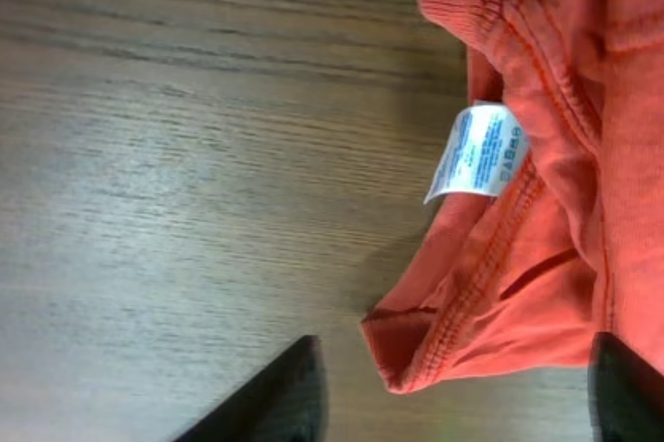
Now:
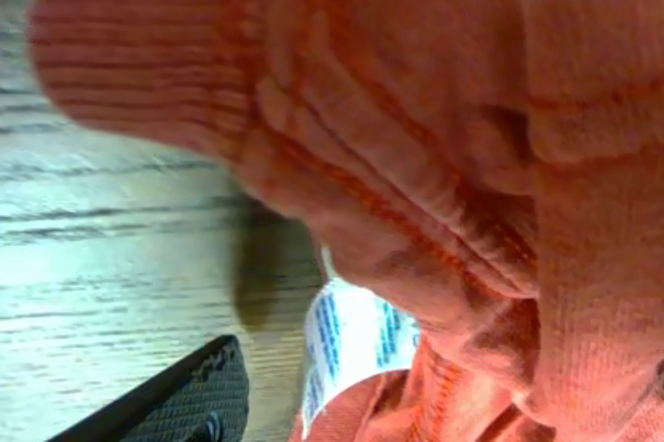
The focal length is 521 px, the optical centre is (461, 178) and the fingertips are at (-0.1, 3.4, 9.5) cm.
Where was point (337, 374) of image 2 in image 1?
[453, 175]
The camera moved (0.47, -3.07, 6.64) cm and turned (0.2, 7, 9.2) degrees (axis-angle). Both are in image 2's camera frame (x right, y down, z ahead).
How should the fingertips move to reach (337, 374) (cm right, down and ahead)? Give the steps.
Same point in image 1: (453, 175)
Lens distortion: small
Corrected for the turn = (453, 175) rotated by (-0.2, -7, -9.2) degrees = (389, 183)
Disparity in y = 183 - 374 = -191 px
Pixels from centre = 183 - 178 = 5 px
Depth = (focal length * move down - pixels from centre * move ahead) / disparity = (521 * (-3.07) - 5 * 6.64) / (-191) = (-1599.47 - 33.2) / (-191) = -1632.67 / (-191) = 8.5 cm
Right of the camera = (x - centre x) * depth / focal length = (337 - 461) * 8.5 / 521 = -2.0 cm
Down from the camera = (y - centre y) * depth / focal length = (374 - 178) * 8.5 / 521 = 3.2 cm
Offset = (right, down, depth) - fingertips = (-2.0, 3.2, 8.5) - (-0.1, 3.4, 9.5) = (-1.9, -0.2, -1.0) cm
Would closing now pinch that exact spot? yes
